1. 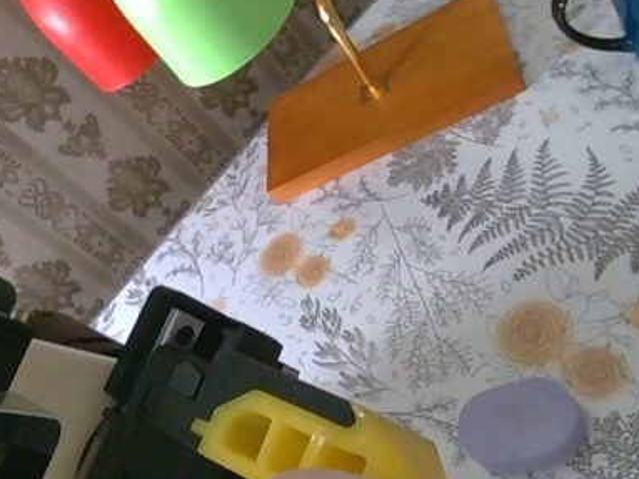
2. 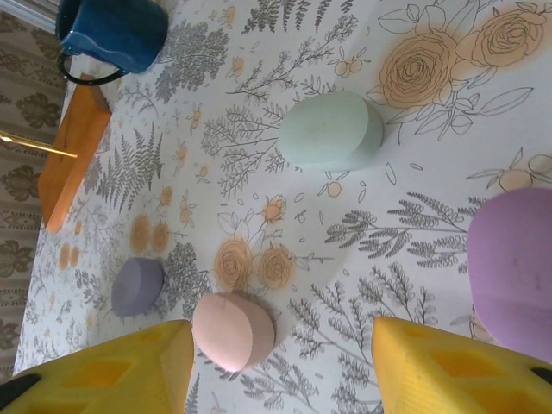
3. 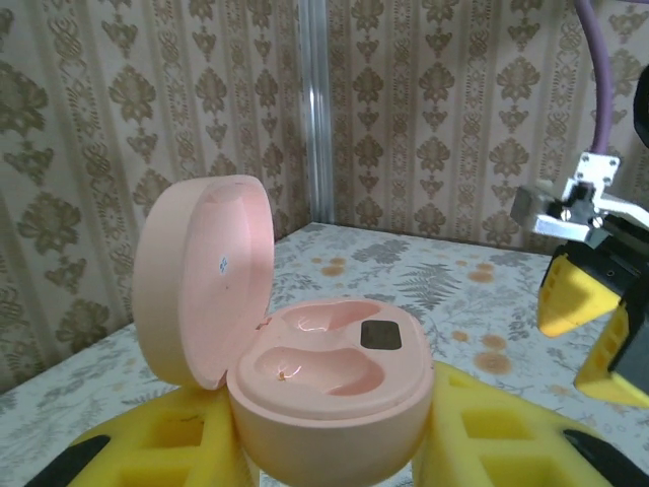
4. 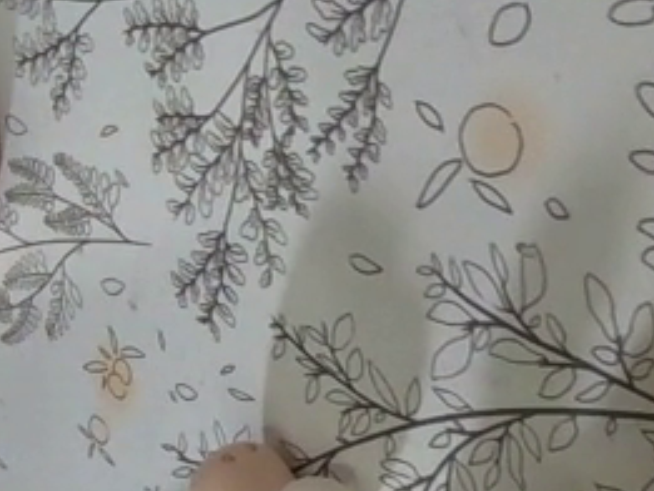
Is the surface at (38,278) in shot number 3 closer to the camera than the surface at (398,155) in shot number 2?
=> no
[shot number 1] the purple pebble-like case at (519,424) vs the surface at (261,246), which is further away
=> surface at (261,246)
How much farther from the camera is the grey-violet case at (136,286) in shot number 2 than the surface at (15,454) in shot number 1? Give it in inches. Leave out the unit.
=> 6.1
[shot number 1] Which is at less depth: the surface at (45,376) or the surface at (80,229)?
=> surface at (45,376)
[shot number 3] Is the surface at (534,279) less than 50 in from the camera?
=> yes
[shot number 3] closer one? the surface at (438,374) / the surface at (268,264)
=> surface at (438,374)
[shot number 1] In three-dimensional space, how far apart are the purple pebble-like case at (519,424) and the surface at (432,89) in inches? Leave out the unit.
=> 11.0
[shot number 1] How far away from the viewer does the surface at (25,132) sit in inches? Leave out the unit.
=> 23.3
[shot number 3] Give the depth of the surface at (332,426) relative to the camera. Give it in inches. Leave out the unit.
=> 2.3
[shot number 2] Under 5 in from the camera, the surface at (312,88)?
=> no
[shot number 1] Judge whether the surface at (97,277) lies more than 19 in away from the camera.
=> yes
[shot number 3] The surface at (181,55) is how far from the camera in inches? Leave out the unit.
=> 22.5
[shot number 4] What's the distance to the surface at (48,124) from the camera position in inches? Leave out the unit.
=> 7.2
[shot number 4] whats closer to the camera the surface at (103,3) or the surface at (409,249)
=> surface at (409,249)
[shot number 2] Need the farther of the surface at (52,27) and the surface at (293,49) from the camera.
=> surface at (52,27)
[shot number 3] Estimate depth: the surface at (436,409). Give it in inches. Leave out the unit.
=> 2.6
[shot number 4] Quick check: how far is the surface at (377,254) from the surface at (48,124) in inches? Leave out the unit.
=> 3.1
